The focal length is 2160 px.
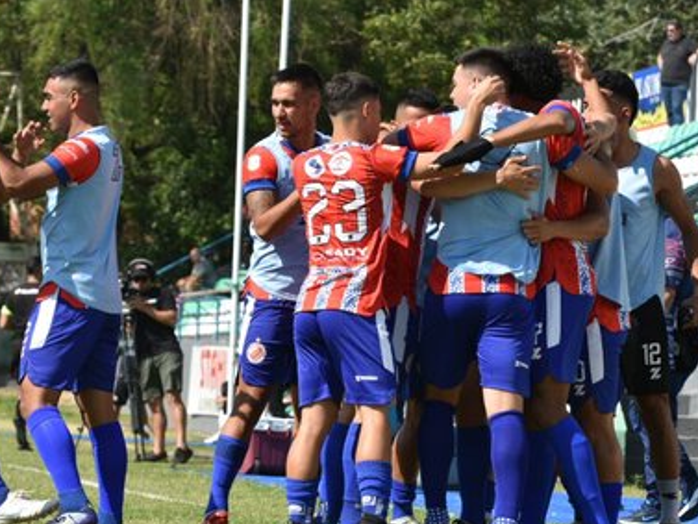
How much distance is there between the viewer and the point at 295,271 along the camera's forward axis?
10.2 metres

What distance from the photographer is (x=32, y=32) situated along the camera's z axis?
43.3 meters

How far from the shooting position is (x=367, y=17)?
44918 mm

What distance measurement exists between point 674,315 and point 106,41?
104ft

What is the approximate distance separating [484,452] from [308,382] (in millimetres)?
982

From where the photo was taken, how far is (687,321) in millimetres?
11524

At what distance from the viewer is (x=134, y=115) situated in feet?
139

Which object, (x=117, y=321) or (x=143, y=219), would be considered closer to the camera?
(x=117, y=321)

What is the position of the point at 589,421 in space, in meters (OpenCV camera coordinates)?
(1.12, 0.74, 10.04)

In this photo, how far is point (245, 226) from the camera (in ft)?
134

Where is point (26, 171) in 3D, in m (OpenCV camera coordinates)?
(-1.43, -0.40, 9.61)

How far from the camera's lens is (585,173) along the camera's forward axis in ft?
31.3

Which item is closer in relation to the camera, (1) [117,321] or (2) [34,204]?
(1) [117,321]

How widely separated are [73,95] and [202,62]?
32.2 m

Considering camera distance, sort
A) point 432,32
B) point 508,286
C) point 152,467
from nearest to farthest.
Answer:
1. point 508,286
2. point 152,467
3. point 432,32

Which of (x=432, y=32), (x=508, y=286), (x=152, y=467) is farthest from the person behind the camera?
(x=432, y=32)

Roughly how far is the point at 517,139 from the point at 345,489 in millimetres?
1934

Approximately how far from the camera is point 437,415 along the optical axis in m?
9.81

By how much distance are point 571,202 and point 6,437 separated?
16.2 meters

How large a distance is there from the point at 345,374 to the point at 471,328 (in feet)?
1.94

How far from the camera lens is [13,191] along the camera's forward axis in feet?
31.6

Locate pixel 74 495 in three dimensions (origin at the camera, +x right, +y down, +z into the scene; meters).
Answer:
(-1.21, 1.03, 9.62)

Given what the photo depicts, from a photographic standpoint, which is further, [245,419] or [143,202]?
[143,202]
